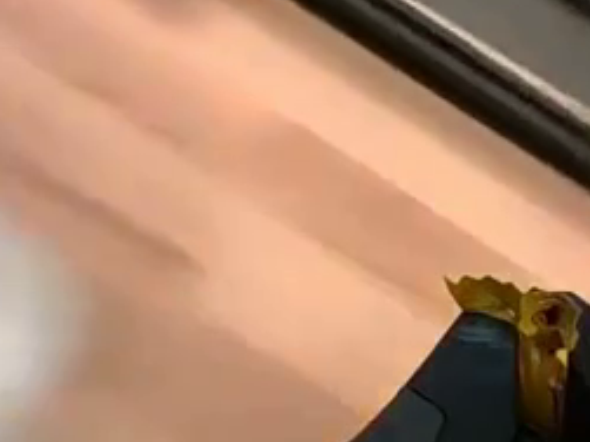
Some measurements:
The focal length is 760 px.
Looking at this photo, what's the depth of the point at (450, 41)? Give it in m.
~0.333 m.

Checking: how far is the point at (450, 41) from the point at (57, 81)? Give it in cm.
~15.9 cm.

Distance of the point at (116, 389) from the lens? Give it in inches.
~10.6 in.

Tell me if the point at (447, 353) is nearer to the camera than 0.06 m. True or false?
False.

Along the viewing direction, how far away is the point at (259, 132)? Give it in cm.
~31.9 cm.

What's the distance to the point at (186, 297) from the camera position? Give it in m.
~0.285 m.

